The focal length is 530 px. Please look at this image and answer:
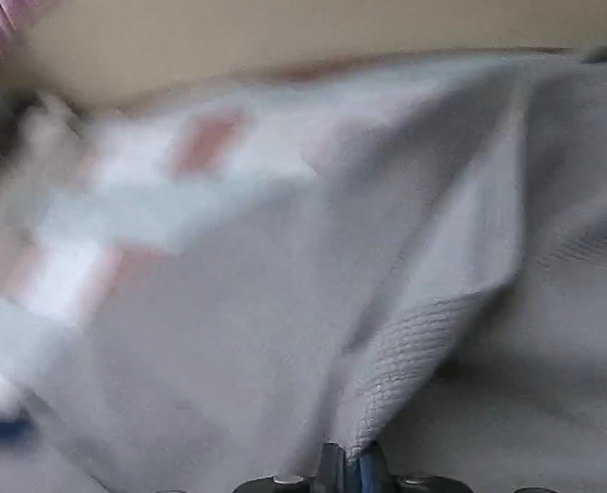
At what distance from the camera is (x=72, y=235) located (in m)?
0.44

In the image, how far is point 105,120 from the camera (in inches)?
23.19

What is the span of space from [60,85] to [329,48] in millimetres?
372

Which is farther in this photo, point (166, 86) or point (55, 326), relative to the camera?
point (166, 86)

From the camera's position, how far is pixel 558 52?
28.5 cm

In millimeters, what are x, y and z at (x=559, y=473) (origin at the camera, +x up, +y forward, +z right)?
(-65, 138, 76)

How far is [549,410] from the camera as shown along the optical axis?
0.15 m

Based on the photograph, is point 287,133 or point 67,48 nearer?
point 287,133

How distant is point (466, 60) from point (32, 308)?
0.37m

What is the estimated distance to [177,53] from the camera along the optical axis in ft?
1.50

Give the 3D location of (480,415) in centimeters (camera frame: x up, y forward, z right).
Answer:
(-5.3, 16.1, 5.7)

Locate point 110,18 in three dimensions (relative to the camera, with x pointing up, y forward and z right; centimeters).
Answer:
(21.5, 44.9, -17.8)

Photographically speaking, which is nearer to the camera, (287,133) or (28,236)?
(287,133)

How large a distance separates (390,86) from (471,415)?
238 millimetres

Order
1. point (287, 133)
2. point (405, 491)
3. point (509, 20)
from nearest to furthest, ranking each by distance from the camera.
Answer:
1. point (405, 491)
2. point (509, 20)
3. point (287, 133)

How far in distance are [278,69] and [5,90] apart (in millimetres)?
346

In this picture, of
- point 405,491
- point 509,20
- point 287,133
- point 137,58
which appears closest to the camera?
point 405,491

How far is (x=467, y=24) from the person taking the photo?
304 mm

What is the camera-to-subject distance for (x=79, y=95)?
1.930 ft

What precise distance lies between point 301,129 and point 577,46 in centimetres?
18.2

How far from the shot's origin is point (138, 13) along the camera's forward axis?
430mm

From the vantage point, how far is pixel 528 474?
0.14m

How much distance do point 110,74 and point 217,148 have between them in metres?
0.22
